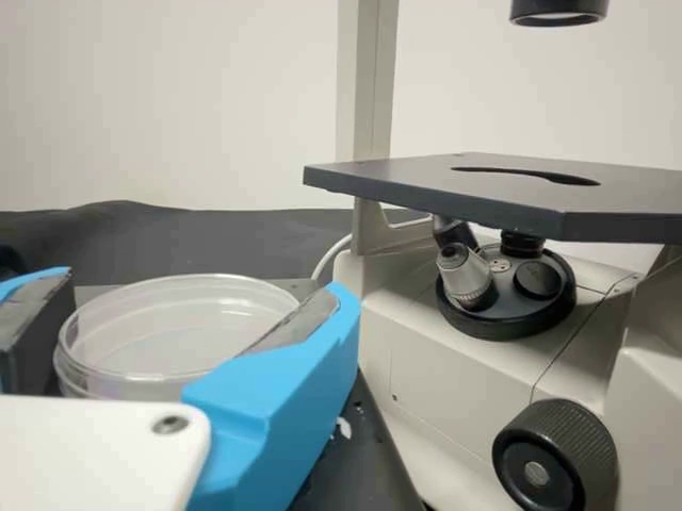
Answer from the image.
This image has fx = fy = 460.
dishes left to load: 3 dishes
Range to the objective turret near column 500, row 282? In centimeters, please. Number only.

22.9

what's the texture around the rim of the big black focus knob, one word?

ridged

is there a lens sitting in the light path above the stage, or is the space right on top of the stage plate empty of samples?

no sample on the stage plate

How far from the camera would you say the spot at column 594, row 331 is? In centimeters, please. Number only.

21.8

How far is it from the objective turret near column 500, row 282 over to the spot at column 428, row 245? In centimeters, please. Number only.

7.6

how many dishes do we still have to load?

There are 3 dishes left to load.

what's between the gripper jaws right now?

a clear round dish

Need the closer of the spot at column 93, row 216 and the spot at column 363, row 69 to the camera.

spot at column 363, row 69

